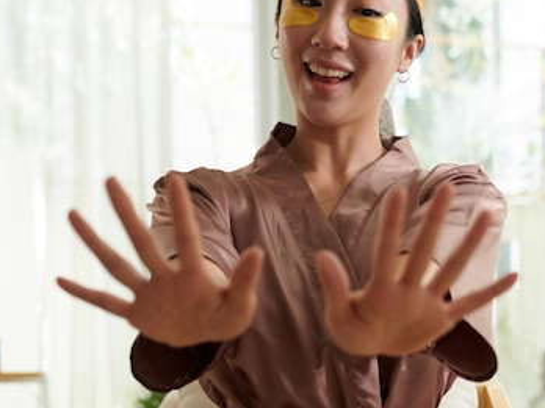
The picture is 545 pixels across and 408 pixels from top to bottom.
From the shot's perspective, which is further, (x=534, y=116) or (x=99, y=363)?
(x=99, y=363)

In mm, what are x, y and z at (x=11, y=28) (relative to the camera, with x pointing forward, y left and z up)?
(4277, 1031, 693)

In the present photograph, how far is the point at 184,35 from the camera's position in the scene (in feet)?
14.6

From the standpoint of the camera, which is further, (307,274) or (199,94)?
(199,94)

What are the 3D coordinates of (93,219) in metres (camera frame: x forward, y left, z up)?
(4.29, 0.72, -0.06)

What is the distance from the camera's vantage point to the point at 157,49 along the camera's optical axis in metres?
4.41

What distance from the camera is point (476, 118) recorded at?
3.68 meters

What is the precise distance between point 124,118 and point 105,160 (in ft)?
0.63

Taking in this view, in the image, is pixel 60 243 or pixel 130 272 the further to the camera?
pixel 60 243

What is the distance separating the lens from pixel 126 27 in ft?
14.4

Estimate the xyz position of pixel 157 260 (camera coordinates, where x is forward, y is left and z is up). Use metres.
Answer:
(0.91, 0.10, -0.05)

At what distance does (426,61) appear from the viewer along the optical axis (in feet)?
12.6

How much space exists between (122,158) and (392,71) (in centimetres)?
299

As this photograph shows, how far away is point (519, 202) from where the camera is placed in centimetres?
354

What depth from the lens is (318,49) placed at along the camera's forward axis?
1.36 m

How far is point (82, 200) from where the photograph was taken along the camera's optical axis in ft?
14.0

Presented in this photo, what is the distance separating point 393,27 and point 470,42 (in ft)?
7.85

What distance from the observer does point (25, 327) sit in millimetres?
4225

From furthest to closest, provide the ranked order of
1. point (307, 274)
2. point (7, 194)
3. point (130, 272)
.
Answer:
point (7, 194) > point (307, 274) > point (130, 272)

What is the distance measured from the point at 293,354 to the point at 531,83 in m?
2.52

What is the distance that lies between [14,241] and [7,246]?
4 centimetres

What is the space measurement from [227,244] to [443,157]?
102 inches

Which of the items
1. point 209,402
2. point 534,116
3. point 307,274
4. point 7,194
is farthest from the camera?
point 7,194
